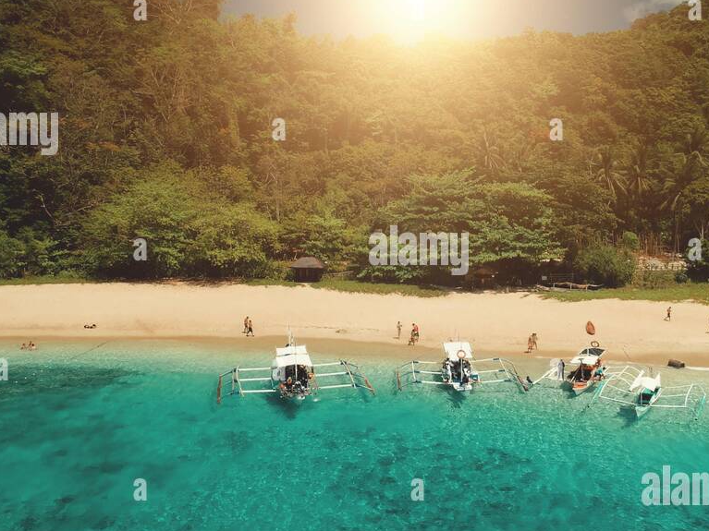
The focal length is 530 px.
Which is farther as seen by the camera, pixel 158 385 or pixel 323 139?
pixel 323 139

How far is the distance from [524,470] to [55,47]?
7427 cm

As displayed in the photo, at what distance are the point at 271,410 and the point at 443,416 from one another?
8.97 meters

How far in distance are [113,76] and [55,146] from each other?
18.8 m

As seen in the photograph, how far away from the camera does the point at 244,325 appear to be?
41673 millimetres

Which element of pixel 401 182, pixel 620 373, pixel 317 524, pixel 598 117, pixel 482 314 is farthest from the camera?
pixel 598 117

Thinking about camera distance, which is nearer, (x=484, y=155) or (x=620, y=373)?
(x=620, y=373)

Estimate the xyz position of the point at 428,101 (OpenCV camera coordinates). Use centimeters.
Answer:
(1134, -2434, 7972)

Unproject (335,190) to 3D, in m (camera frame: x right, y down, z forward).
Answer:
(-1.94, -8.66, 63.55)

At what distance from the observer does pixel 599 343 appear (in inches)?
1380

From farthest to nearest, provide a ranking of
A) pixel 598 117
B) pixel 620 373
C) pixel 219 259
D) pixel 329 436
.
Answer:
pixel 598 117 → pixel 219 259 → pixel 620 373 → pixel 329 436

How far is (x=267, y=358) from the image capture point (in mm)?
35710

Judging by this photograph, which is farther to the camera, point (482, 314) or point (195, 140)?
point (195, 140)

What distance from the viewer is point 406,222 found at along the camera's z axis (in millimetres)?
50148

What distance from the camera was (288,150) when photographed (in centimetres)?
7536

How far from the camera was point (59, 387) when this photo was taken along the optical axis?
32514 millimetres

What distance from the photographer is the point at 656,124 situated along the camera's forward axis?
73.2 metres

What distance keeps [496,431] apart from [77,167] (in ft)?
174

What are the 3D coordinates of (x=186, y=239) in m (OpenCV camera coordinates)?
(-15.00, -2.24, 50.99)

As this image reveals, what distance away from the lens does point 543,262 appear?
49093 millimetres

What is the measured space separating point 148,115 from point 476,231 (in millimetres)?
47672

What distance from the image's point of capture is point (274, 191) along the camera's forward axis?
64432 mm

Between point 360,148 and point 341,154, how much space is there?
2.88 metres
